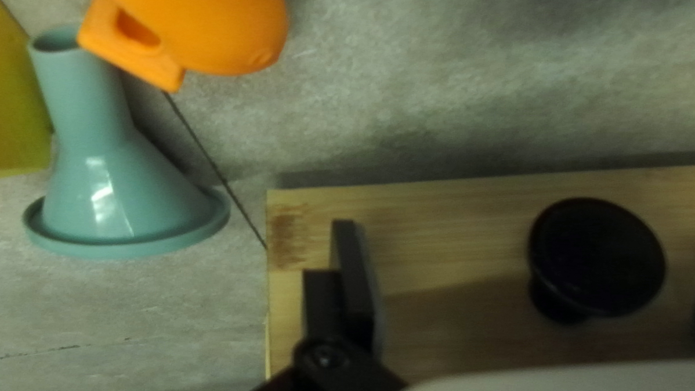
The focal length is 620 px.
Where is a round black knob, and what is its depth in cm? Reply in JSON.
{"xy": [596, 255], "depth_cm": 15.3}
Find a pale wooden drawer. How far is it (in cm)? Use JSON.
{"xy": [440, 213], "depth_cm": 17.7}
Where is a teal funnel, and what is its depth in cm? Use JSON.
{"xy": [104, 170], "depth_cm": 14.4}
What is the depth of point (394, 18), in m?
0.144
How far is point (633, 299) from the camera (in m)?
0.147
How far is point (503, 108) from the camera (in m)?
0.173
